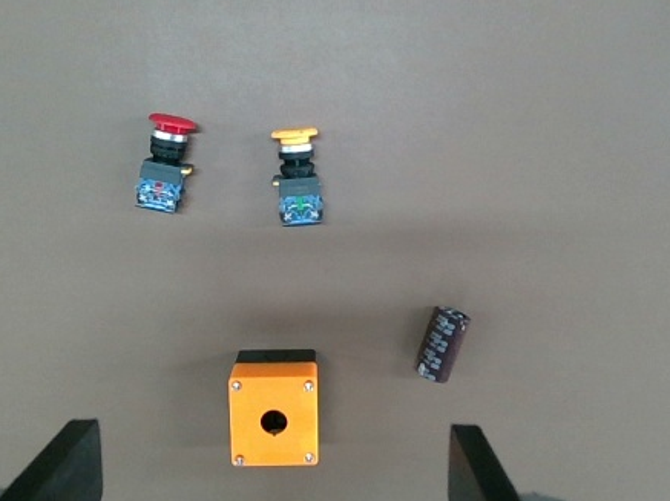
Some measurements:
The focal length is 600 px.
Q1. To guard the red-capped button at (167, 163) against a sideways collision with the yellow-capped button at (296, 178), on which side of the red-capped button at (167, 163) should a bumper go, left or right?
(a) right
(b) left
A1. (a) right

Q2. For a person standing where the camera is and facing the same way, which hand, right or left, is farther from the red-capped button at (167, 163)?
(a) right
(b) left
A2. (a) right

